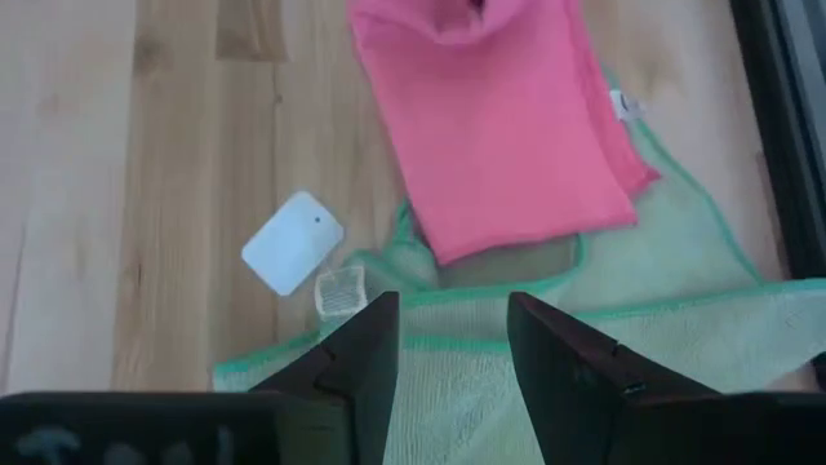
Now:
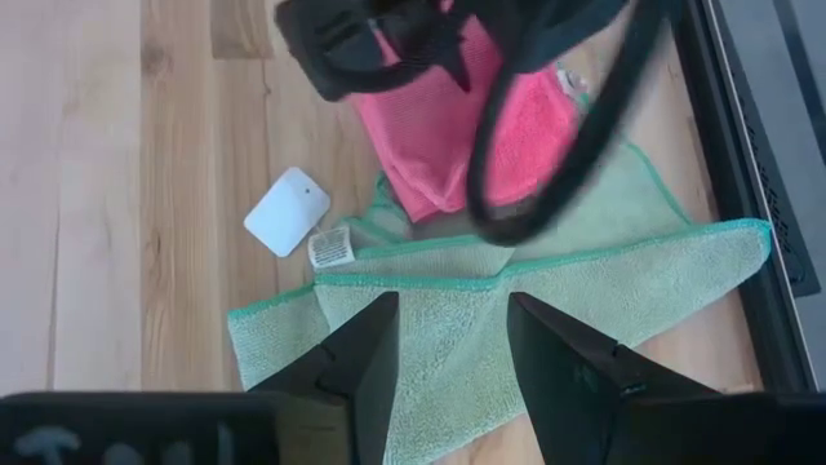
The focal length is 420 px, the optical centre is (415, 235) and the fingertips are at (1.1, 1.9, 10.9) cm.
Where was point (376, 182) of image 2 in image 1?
[398, 214]
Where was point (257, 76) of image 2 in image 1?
[266, 82]
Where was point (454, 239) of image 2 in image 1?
[489, 289]
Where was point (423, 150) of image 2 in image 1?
[457, 172]
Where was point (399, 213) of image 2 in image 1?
[424, 253]
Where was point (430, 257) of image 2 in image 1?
[460, 312]
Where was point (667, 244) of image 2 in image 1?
[733, 302]
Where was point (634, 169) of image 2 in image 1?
[693, 208]
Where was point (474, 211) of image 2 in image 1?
[515, 253]
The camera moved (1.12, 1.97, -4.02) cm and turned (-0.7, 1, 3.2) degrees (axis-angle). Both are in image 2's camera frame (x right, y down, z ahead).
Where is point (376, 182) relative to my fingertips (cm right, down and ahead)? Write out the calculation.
In image 1: (398, 214)
Lens distortion: small
Without the rotation = (398, 214) rotated by (0.7, -1, -3.2) degrees = (389, 210)
Disparity in y = 210 - 182 = 28 px
Pixels from centre = 210 - 235 = -25 px
Depth = (focal length * move down - pixels from centre * move ahead) / disparity = (420 * 1.97 - (-25) * (-4.02)) / 28 = (827.4 - 100.5) / 28 = 726.9 / 28 = 26.0 cm
Right of the camera = (x - centre x) * depth / focal length = (376 - 415) * 26.0 / 420 = -2.4 cm
Down from the camera = (y - centre y) * depth / focal length = (182 - 235) * 26.0 / 420 = -3.3 cm
From the fingertips = (right, down, depth) - fingertips = (-2.4, -3.3, 26.0) - (1.1, 1.9, 10.9) = (-3.5, -5.2, 15.1) cm
If I closed now, would that point be between the fingertips? no
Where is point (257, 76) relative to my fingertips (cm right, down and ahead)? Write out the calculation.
In image 1: (266, 82)
Lens distortion: small
Without the rotation = (266, 82) rotated by (0.7, -1, -3.2) degrees = (248, 84)
Disparity in x = 248 - 257 = -9 px, too small to triangulate
Depth ≈ 27.9 cm
Right of the camera = (x - centre x) * depth / focal length = (257 - 415) * 27.9 / 420 = -10.5 cm
Down from the camera = (y - centre y) * depth / focal length = (76 - 235) * 27.9 / 420 = -10.6 cm
From the fingertips = (right, down, depth) - fingertips = (-10.5, -10.6, 27.9) - (1.1, 1.9, 10.9) = (-11.6, -12.5, 17.0) cm
If I closed now, would that point be between the fingertips? no
